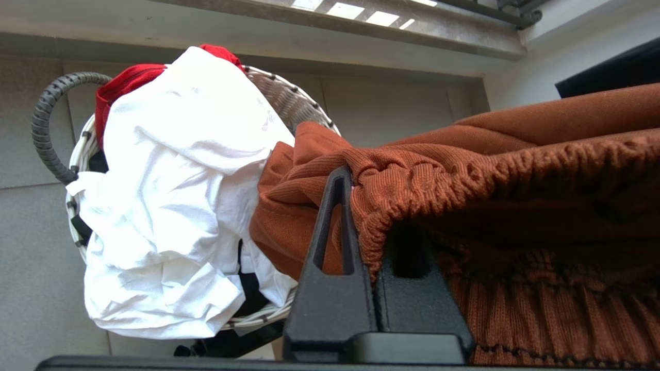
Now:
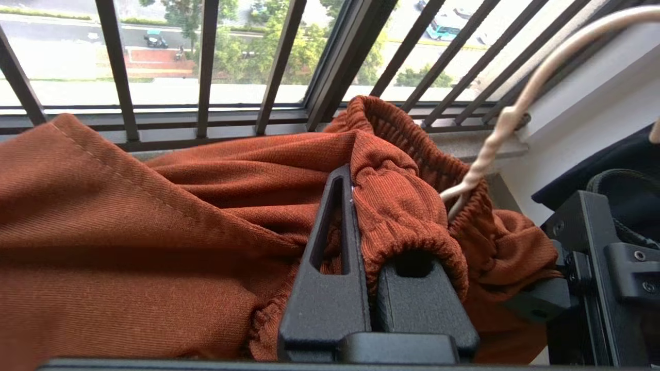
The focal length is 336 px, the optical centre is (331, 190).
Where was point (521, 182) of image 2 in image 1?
[504, 89]
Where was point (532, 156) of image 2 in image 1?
[527, 63]
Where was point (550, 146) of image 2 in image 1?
[549, 54]
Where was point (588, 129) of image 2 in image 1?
[596, 39]
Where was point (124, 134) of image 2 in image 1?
out of view
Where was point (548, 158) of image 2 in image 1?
[541, 68]
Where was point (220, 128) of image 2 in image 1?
out of view
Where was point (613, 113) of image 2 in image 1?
[631, 24]
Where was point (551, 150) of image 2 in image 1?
[548, 59]
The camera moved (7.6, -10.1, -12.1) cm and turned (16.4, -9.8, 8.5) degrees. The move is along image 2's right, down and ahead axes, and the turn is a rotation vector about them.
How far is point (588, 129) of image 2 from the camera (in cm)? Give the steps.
Same point in image 1: (596, 39)
Lens distortion: small
With the camera's turn undone = (596, 39) rotated by (-16.4, 9.8, -8.5) degrees = (647, 88)
Parallax in x = 647 - 588 = 59 px
Pixels from centre = 647 - 331 = 316 px
Depth = (focal length * move right - pixels from centre * move ahead) / parallax = (336 * 7.6 - 316 * (-12.1)) / 59 = (2553.6 - (-3823.6)) / 59 = 6377.2 / 59 = 108.1 cm
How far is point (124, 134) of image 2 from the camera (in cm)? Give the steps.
Same point in image 1: out of view, so can't triangulate
Depth by eye: about 70.6 cm
